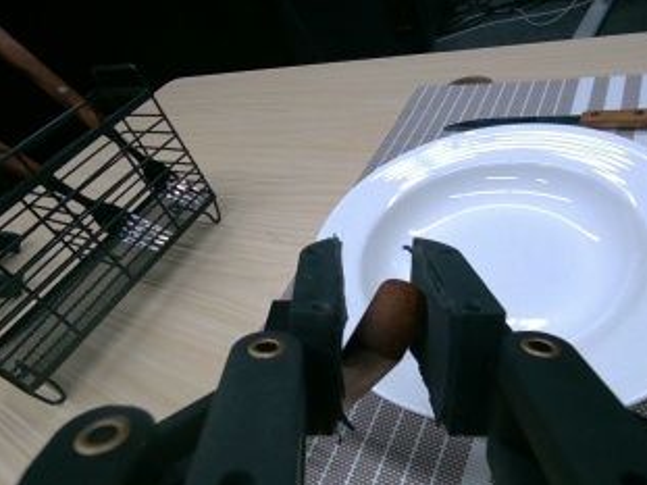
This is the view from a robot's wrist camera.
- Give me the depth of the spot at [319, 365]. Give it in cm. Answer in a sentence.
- Relative to the camera, the spot at [319, 365] sits at a depth of 7.6cm.
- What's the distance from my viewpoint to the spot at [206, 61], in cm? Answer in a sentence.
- The spot at [206, 61] sits 165.2cm from the camera.
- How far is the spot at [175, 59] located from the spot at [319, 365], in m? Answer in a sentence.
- The direct distance between the spot at [175, 59] and the spot at [319, 365] works out to 1.666m.
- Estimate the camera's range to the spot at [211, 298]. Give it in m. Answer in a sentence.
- The range from the camera to the spot at [211, 298] is 0.345m.
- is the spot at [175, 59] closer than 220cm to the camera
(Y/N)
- Y
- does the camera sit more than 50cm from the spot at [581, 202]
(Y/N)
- N
